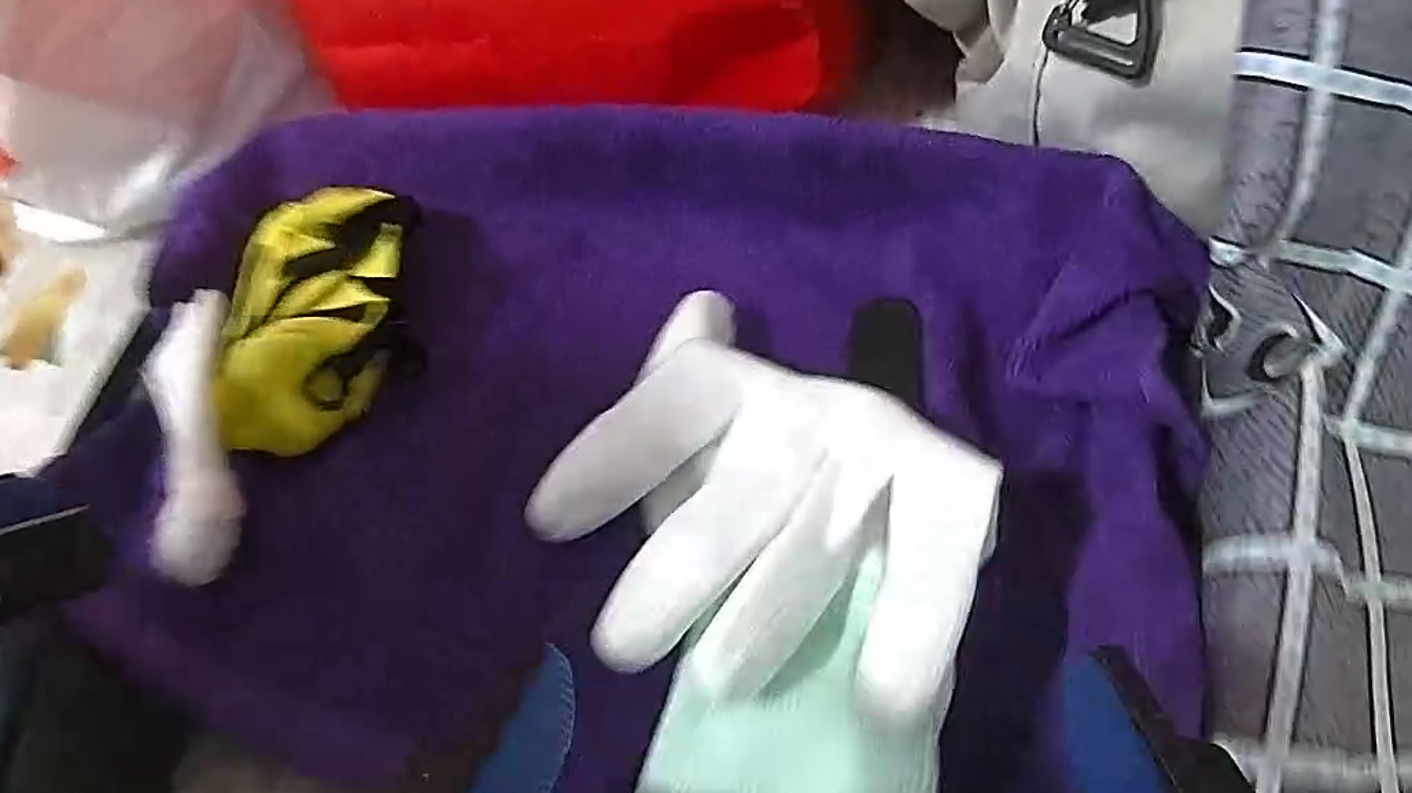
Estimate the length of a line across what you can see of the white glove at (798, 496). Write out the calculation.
Real size ≈ 7.3 cm
Edges: (693, 676), (863, 386)
Apparent size = √((863 - 693)² + (676 - 386)²) = 336 px
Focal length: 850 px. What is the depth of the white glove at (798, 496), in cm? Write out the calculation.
Depth = focal length × real size / apparent size = 850 × 7.3 / 336 = 18.5 cm
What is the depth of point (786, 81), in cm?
26.4
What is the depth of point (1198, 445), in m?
0.179
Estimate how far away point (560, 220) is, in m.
0.270
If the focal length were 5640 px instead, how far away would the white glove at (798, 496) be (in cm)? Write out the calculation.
Depth = focal length × real size / apparent size = 5640 × 7.3 / 336 = 122.5 cm
